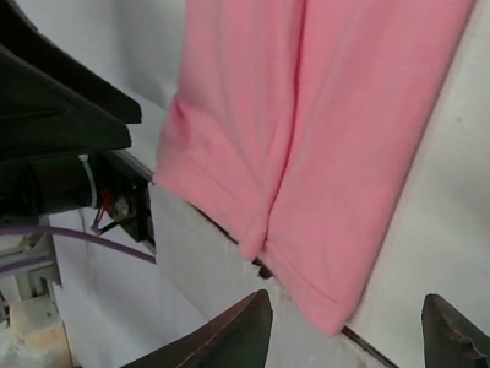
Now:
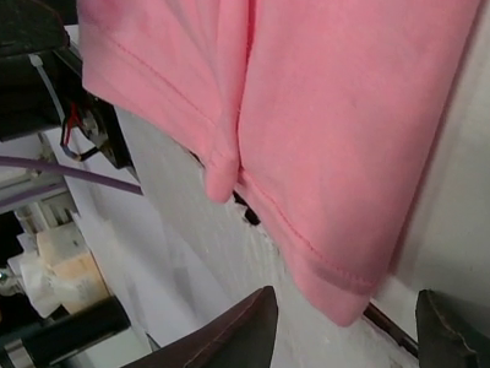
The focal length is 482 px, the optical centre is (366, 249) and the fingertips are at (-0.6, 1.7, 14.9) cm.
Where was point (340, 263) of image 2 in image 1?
[331, 294]
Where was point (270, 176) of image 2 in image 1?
[288, 243]
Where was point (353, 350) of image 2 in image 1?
[332, 360]
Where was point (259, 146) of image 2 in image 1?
[284, 225]
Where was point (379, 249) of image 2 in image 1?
[355, 286]
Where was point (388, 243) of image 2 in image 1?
[361, 284]
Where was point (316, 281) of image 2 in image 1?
[314, 308]
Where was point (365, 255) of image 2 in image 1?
[347, 289]
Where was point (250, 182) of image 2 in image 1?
[271, 248]
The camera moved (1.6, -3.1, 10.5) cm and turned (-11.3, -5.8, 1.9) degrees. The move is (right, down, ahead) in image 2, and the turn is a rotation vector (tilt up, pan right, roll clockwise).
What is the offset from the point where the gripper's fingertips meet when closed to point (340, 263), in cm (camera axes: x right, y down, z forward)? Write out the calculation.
Same point in image 1: (331, 294)
Lens distortion: small
Without the rotation = (331, 294) rotated by (11.3, 5.8, -1.9) degrees = (380, 199)
Shift in y = 199 − 263 = -64 px
Pixels from centre = 199 − 249 = -50 px
Depth = (focal length × move down − pixels from centre × move ahead) / shift = (482 × (-3.1) − (-50) × 10.5) / (-64) = (-1494.2 − (-525)) / (-64) = -969.2 / (-64) = 15.1 cm
Right of the camera = (x − centre x) × depth / focal length = (340 − 366) × 15.1 / 482 = -0.8 cm
Down from the camera = (y − centre y) × depth / focal length = (263 − 249) × 15.1 / 482 = 0.4 cm
From the fingertips = (right, down, depth) − fingertips = (-0.8, 0.4, 15.1) − (-0.6, 1.7, 14.9) = (-0.2, -1.3, 0.2) cm
Is that point where the fingertips would close? maybe
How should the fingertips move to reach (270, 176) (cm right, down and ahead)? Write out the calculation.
Same point in image 1: (288, 243)
Lens distortion: small
Without the rotation = (288, 243) rotated by (11.3, 5.8, -1.9) degrees = (335, 149)
Shift in x = 335 − 270 = 65 px
Pixels from centre = 335 − 366 = -31 px
Depth = (focal length × move right − pixels from centre × move ahead) / shift = (482 × 1.6 − (-31) × 10.5) / 65 = (771.2 − (-325.5)) / 65 = 1096.7 / 65 = 16.9 cm
Right of the camera = (x − centre x) × depth / focal length = (270 − 366) × 16.9 / 482 = -3.4 cm
Down from the camera = (y − centre y) × depth / focal length = (176 − 249) × 16.9 / 482 = -2.6 cm
From the fingertips = (right, down, depth) − fingertips = (-3.4, -2.6, 16.9) − (-0.6, 1.7, 14.9) = (-2.8, -4.3, 2.0) cm
Is that point where the fingertips would close? no
